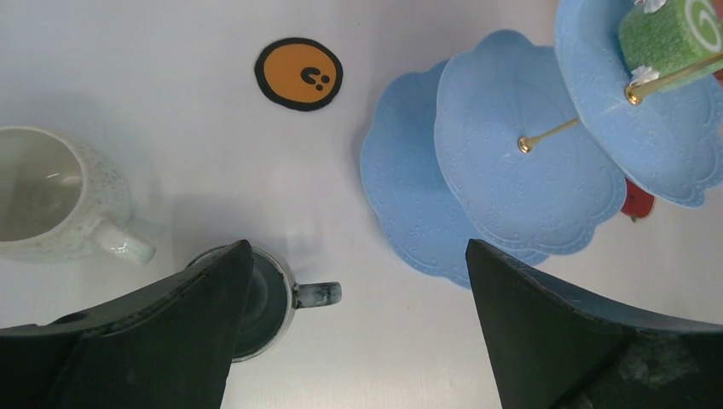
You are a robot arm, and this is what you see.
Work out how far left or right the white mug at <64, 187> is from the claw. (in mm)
Left 242 mm

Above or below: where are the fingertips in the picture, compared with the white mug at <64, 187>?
Below

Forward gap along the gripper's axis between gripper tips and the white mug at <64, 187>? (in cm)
12.0 cm

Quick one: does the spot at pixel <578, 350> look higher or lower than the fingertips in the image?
Lower

